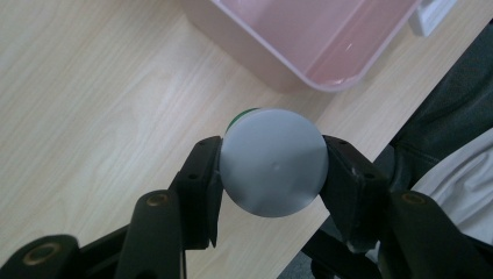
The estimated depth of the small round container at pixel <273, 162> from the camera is 9.0 centimeters.
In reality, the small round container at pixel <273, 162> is 3.9 centimeters wide.
